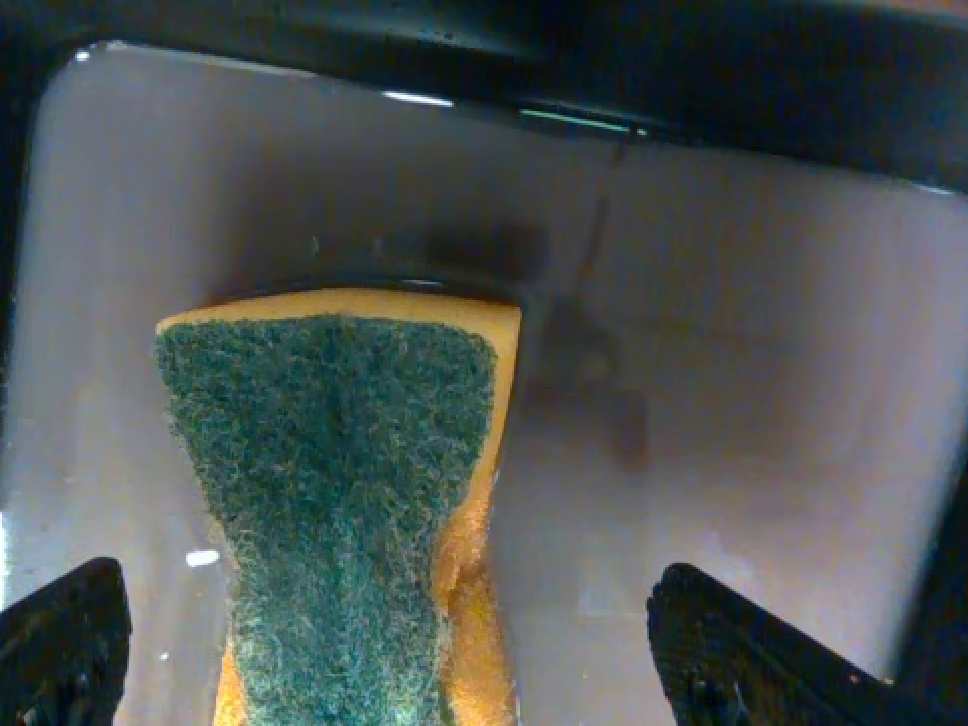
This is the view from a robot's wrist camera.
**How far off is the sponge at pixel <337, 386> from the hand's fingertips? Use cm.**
3.1

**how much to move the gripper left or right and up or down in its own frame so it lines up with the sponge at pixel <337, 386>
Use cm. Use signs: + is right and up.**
-0.7, 2.8

